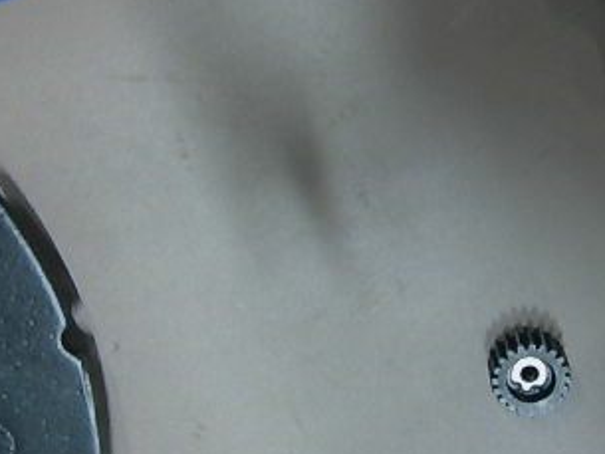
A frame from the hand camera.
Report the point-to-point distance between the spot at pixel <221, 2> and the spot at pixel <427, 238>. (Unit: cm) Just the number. 8.0
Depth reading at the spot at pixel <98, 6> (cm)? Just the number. 23.5
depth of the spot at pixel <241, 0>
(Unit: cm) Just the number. 23.1
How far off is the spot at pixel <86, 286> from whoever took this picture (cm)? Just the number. 25.7
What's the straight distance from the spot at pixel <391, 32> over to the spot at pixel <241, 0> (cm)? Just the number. 3.8
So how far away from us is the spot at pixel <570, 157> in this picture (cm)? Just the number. 23.2
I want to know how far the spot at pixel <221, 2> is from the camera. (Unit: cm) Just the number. 23.1
